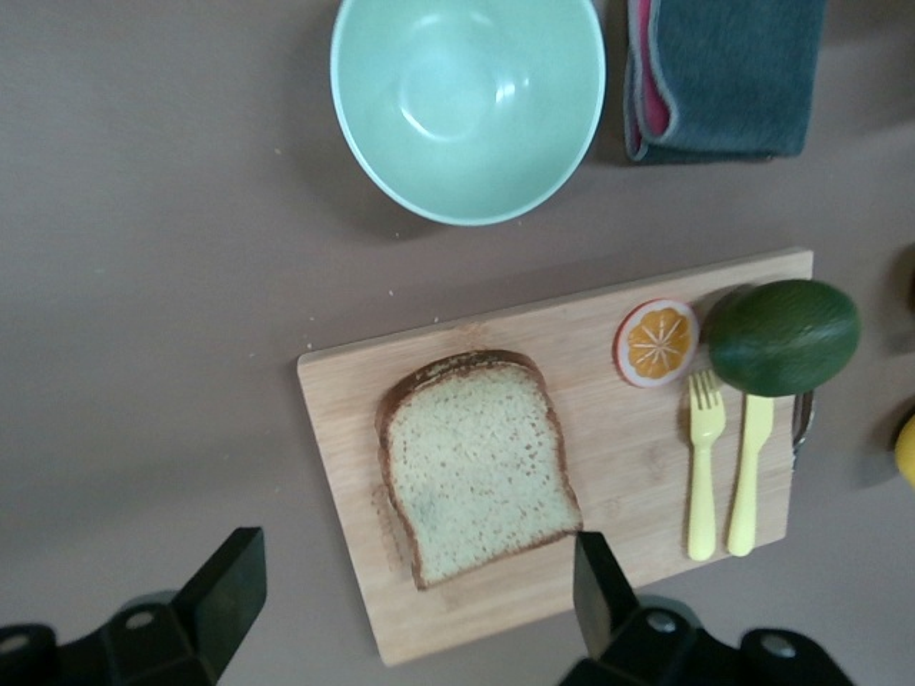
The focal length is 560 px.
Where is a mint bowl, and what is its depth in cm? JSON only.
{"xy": [469, 99], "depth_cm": 27.6}
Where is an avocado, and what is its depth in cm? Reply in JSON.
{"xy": [785, 335], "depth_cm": 30.1}
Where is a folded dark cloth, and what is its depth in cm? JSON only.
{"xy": [722, 73], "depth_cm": 29.3}
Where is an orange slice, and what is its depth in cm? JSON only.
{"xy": [656, 345], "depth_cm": 34.4}
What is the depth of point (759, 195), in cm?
34.7
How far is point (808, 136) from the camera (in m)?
0.34
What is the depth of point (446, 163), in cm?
28.0
